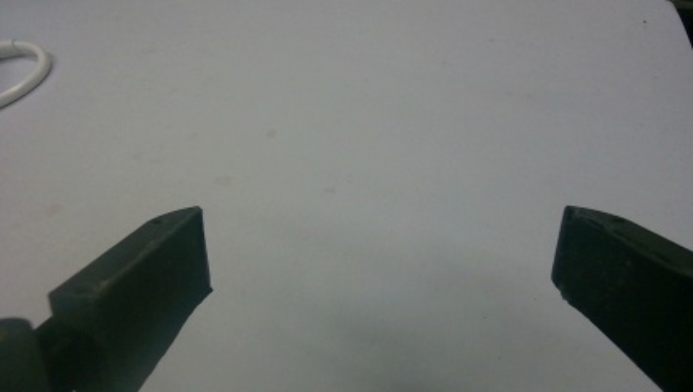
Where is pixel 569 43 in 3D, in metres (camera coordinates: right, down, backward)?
(0.174, -0.119, -0.274)

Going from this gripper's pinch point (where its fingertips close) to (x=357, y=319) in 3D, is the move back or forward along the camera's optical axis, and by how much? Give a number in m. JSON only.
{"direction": "forward", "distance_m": 0.032}

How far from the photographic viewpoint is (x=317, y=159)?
20.5 cm

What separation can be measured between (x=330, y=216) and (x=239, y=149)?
7.7 cm

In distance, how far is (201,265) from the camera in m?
0.087

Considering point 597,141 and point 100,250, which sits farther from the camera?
point 597,141

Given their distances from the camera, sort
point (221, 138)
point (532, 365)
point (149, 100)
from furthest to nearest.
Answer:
1. point (149, 100)
2. point (221, 138)
3. point (532, 365)

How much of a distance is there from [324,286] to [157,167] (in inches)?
4.98

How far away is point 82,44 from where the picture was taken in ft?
1.056

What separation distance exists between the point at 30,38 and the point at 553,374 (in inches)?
18.85

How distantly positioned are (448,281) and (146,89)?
10.01 inches

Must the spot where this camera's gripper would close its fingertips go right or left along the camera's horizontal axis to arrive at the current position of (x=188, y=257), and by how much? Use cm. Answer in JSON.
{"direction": "left", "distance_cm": 4.5}

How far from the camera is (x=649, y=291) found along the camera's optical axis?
0.066 meters

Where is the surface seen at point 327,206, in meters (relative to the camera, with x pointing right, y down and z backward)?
(-0.009, 0.006, -0.182)

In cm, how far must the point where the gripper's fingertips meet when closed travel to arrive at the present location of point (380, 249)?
5.6

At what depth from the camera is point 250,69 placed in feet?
0.906

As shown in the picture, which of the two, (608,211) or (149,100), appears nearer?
(608,211)

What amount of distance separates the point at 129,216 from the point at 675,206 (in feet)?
0.898

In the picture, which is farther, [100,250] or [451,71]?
[451,71]

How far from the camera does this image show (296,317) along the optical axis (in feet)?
0.477

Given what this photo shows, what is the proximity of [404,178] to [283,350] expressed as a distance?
10.4cm

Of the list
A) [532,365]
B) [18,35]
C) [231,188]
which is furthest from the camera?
[18,35]

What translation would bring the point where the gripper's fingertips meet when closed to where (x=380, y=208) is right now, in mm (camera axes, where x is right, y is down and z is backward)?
(8, 0, -67)

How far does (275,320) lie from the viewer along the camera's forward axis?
0.145m

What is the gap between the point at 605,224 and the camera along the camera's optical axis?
0.076 metres

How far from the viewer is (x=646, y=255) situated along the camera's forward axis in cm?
6.7

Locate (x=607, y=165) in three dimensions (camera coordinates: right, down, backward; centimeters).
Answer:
(14.2, -1.6, -19.2)
